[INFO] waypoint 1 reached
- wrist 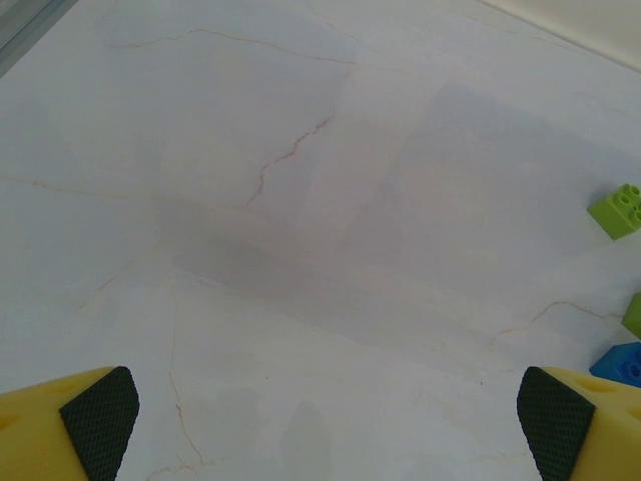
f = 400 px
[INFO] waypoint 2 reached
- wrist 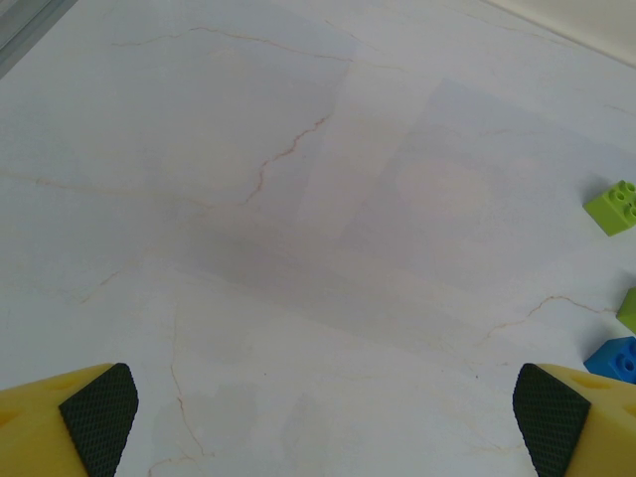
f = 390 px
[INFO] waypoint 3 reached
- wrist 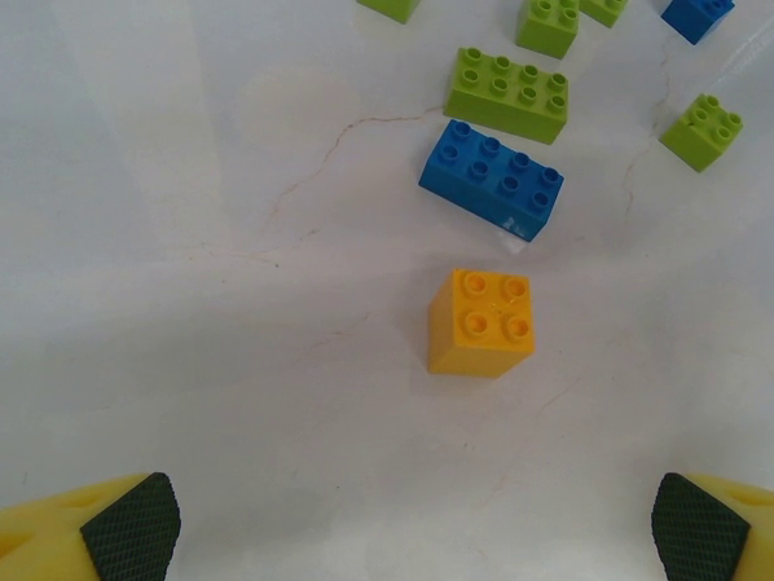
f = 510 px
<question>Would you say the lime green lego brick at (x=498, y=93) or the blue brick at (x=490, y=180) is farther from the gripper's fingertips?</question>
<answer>lime green lego brick</answer>
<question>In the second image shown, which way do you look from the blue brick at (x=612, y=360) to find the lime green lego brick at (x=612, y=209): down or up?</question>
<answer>up</answer>
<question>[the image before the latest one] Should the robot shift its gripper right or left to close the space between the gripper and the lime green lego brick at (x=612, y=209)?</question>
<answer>right</answer>
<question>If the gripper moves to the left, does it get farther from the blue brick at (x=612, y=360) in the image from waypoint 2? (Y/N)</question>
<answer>Y</answer>
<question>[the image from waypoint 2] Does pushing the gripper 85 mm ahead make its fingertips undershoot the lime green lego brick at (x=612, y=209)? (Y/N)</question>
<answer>Y</answer>
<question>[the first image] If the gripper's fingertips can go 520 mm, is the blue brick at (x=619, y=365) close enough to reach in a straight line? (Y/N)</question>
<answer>Y</answer>
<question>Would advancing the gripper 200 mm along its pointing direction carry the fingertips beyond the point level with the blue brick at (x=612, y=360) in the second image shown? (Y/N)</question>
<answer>Y</answer>
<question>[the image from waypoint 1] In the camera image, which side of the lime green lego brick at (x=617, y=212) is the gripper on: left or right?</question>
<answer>left</answer>
